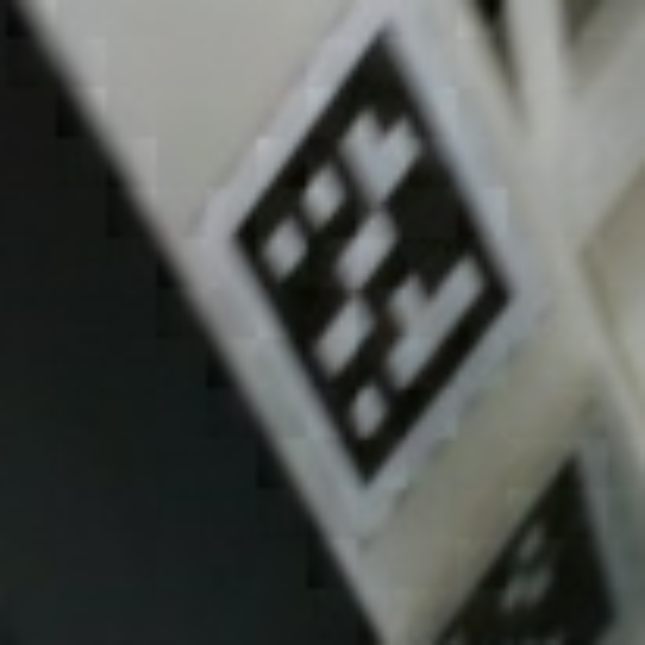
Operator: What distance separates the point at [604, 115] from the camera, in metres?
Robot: The point at [604, 115] lies at roughly 0.099 m from the camera.
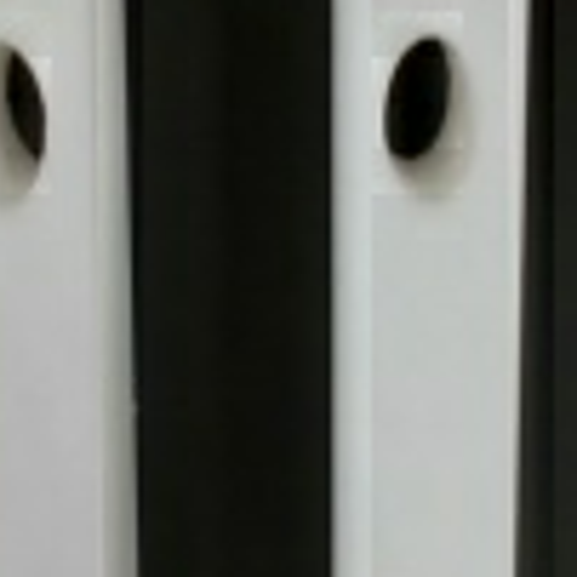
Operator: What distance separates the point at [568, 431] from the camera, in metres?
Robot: The point at [568, 431] lies at roughly 0.181 m from the camera.
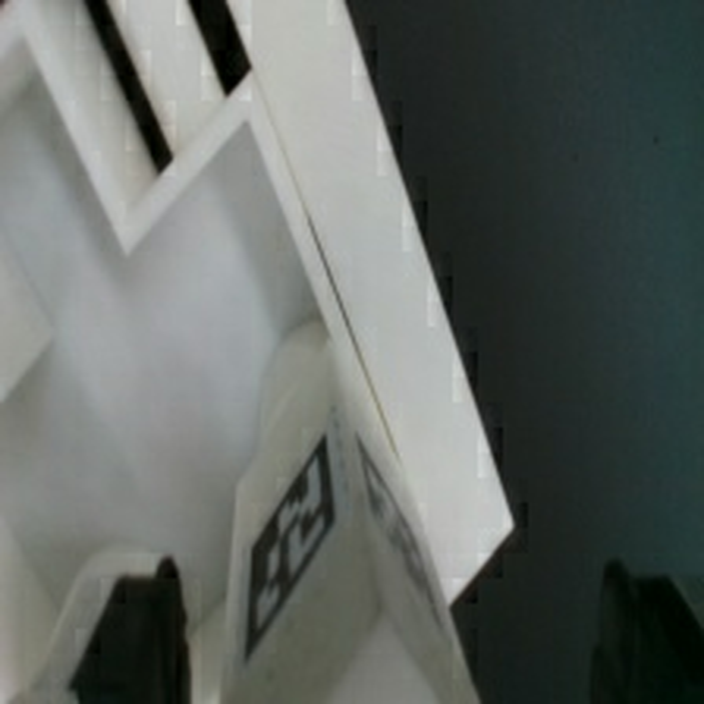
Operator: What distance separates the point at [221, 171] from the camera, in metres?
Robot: The point at [221, 171] lies at roughly 0.133 m from the camera.
